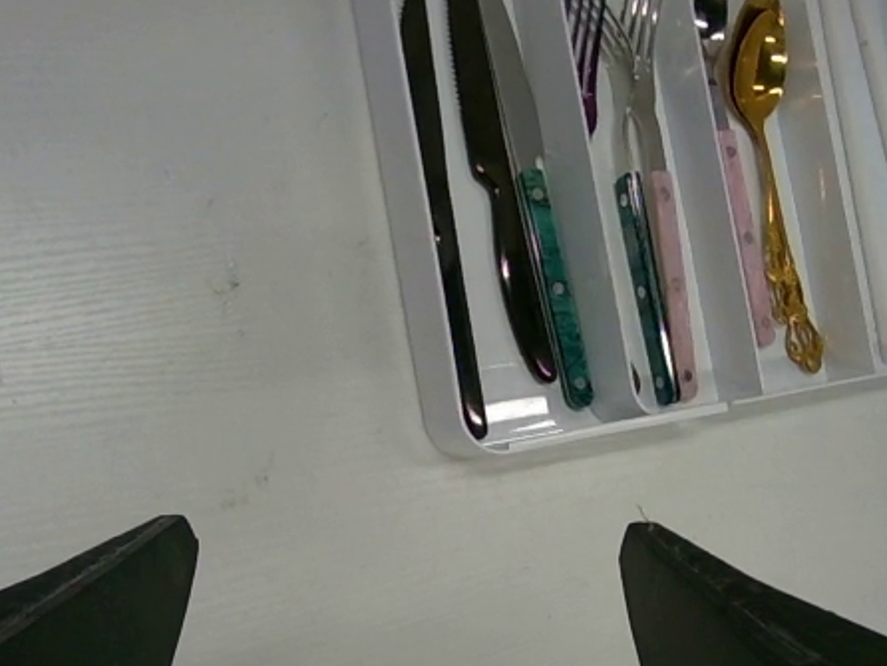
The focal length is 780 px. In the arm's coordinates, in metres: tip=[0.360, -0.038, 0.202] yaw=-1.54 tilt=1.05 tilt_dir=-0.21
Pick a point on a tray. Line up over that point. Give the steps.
Tray: at (408, 197)
Where the gripper would land: (252, 537)
Gap right in the picture ≈ 0.059 m
Gap up in the picture ≈ 0.148 m
Picture right, in the arm's axes = (cos(yaw), sin(yaw)) = (cos(-1.54), sin(-1.54)) = (0.031, -1.000)
Picture up, in the arm's axes = (-sin(yaw), cos(yaw)) = (1.000, 0.031)
Move = gap right × picture right + gap up × picture up = 0.059 × (0.031, -1.000) + 0.148 × (1.000, 0.031) = (0.150, -0.054) m
Goal = tip + move = (0.360, -0.038) + (0.150, -0.054) = (0.510, -0.092) m
Length of the move = √(0.150² + (-0.054)²) = 0.159 m
Lined up already (within 0.02 m)? 0.159 ≥ 0.02, so no
